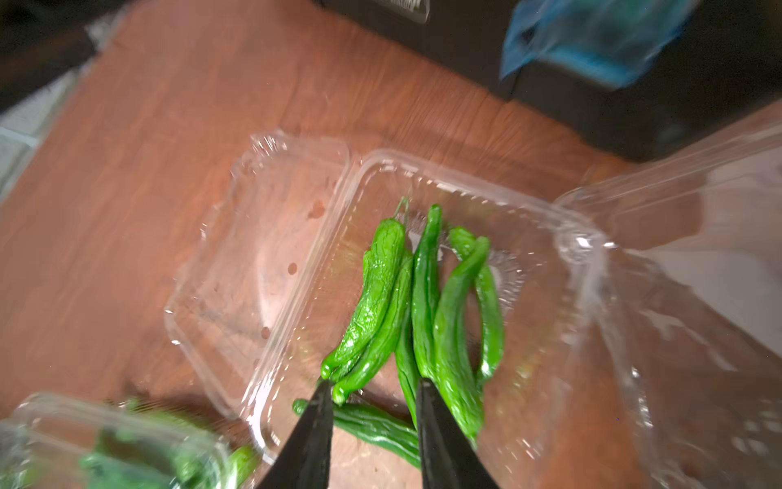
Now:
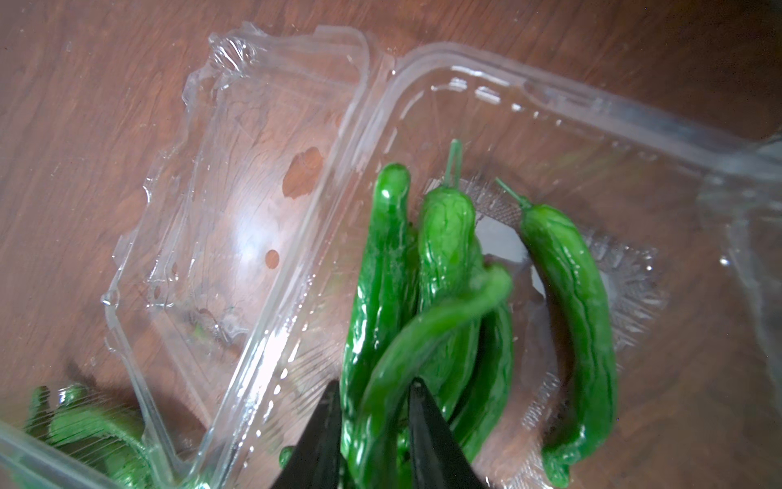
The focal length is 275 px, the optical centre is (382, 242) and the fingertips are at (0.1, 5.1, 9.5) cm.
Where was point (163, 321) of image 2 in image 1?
[206, 326]
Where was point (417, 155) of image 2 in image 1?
[378, 204]
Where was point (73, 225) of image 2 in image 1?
[139, 273]
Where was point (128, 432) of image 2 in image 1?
[184, 419]
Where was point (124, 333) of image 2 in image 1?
[182, 331]
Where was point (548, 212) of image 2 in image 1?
[460, 230]
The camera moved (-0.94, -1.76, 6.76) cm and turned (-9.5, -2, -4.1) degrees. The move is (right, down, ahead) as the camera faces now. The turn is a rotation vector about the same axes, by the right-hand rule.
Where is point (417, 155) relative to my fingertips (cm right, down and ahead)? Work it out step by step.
In image 1: (378, 204)
Lens distortion: small
Without the rotation = (378, 204) rotated by (9.5, 2, 4.1) degrees = (392, 156)
Shift in x = 392 - 417 = -25 px
Pixels from centre = 392 - 382 = 10 px
Depth = (focal length * move right - pixels from centre * move ahead) / shift = (275 * (-0.94) - 10 * 6.76) / (-25) = (-258.5 - 67.6) / (-25) = -326.1 / (-25) = 13.0 cm
Right of the camera ~ 1.7 cm
Down from the camera ~ -3.8 cm
Offset = (right, down, depth) - fingertips = (1.7, -3.8, 13.0) - (0.1, 5.1, 9.5) = (1.6, -8.9, 3.5) cm
Is that point where the fingertips would close? no
